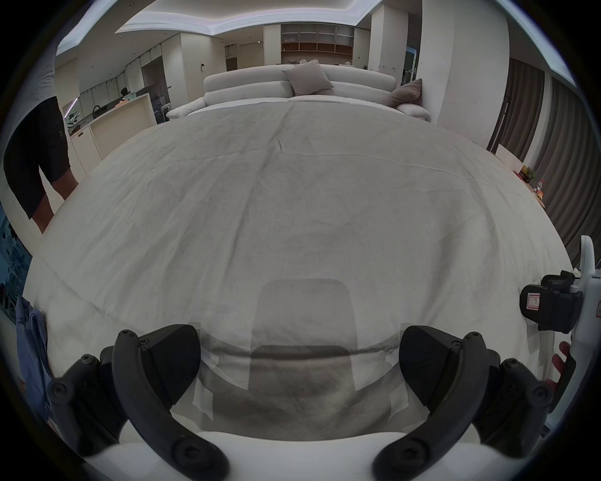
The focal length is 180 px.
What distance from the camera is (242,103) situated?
1.37m

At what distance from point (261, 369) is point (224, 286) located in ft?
0.17

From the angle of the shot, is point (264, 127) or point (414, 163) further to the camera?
point (264, 127)

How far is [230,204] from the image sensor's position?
5.38 inches

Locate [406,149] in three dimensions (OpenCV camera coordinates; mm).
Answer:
(174, -150, 232)

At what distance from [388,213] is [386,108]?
1.84 metres

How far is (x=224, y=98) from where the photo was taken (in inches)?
61.27

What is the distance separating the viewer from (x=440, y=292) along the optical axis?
0.292ft

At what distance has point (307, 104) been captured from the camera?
441 mm

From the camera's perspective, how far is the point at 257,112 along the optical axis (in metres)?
0.38

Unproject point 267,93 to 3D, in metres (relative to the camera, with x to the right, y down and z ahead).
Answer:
(-0.379, -1.677, 1.532)

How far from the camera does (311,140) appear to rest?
8.88 inches

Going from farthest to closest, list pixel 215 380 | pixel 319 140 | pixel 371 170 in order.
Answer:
pixel 319 140, pixel 371 170, pixel 215 380

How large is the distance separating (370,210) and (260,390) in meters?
0.14

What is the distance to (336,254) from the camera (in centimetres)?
10.8

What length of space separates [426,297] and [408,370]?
0.05 meters

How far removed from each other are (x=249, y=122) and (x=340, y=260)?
35.2 cm

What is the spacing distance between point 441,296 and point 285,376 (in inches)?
4.07

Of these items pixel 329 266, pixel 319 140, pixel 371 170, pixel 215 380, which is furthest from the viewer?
pixel 319 140

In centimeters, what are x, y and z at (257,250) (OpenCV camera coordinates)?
(-2.8, 0.6, 11.1)

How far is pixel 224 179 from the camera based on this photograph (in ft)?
0.53

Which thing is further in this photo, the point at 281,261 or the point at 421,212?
the point at 421,212

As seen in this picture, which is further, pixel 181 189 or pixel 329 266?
pixel 181 189
